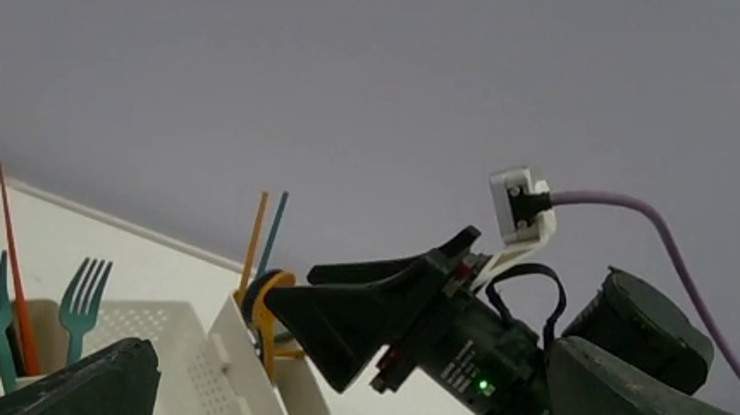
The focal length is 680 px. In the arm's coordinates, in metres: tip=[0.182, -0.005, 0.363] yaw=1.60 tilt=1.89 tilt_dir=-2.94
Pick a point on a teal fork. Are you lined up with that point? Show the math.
Teal fork: pixel (80, 309)
Where the gripper would land if lowered straight down: below the picture
Gap right in the picture: about -0.093 m
Gap up in the picture: about 0.206 m
Picture right, in the arm's axes = (cos(yaw), sin(yaw)) = (cos(1.60), sin(1.60)) = (-0.029, 1.000)
Picture up, in the arm's axes = (-sin(yaw), cos(yaw)) = (-1.000, -0.029)
Move = gap right * picture right + gap up * picture up = -0.093 * (-0.029, 1.000) + 0.206 * (-1.000, -0.029) = (-0.203, -0.099) m
Target = tip + move = (0.182, -0.005) + (-0.203, -0.099) = (-0.021, -0.104) m
Distance to move = sqrt((-0.203)^2 + (-0.099)^2) = 0.226 m
Lined up (within 0.02 m)? 0.226 >= 0.02, so no
